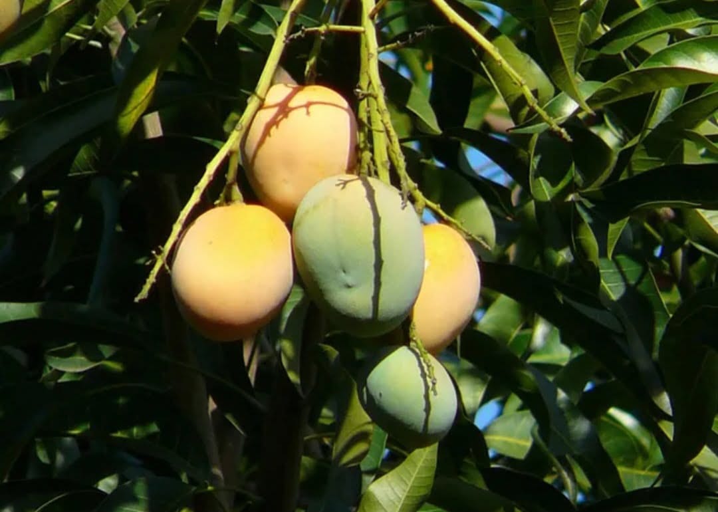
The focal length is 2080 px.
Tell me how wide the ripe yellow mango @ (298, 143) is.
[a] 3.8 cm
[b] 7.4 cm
b
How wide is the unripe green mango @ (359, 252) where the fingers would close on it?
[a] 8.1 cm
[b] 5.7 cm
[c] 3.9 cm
a
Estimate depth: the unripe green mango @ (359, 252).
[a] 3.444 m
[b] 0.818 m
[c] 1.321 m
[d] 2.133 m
c
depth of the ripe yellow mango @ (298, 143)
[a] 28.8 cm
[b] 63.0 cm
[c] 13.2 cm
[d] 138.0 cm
d
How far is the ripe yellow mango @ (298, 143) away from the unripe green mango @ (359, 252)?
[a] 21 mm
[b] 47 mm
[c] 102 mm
c
